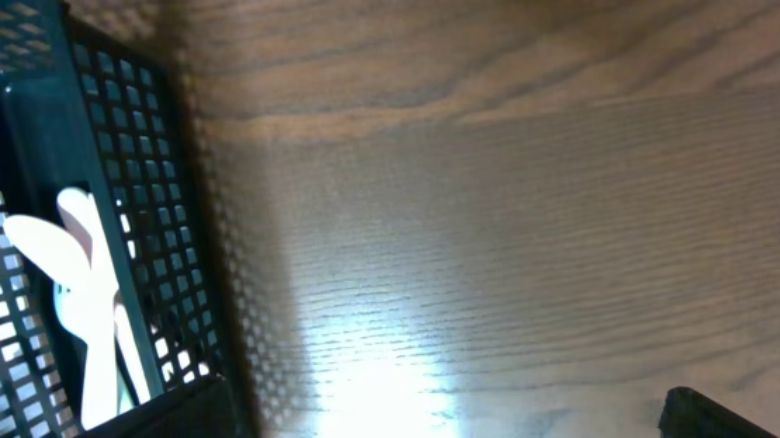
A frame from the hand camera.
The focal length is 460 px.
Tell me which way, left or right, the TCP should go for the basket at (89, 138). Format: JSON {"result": "left"}
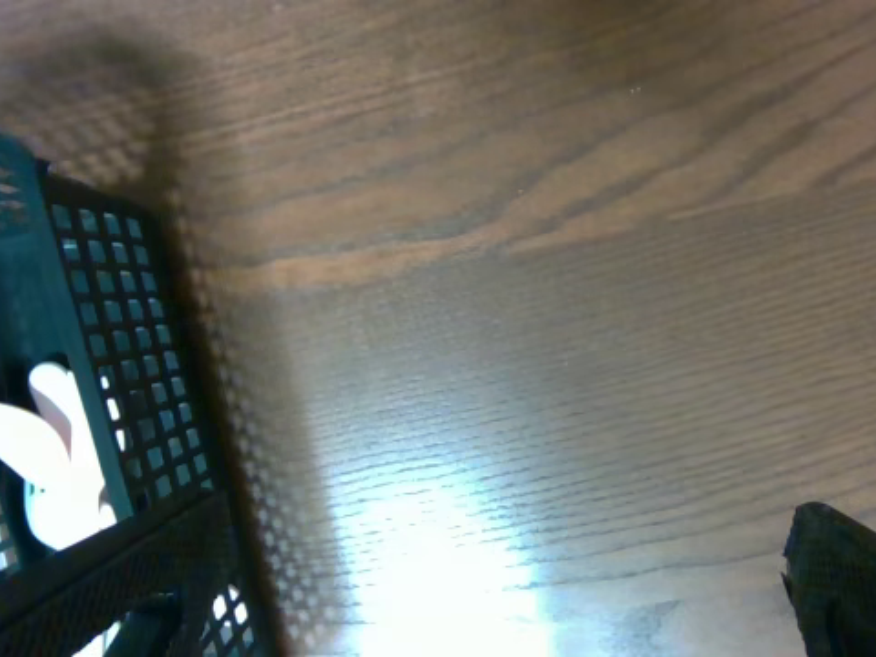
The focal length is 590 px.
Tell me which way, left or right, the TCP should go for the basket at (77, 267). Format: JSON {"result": "left"}
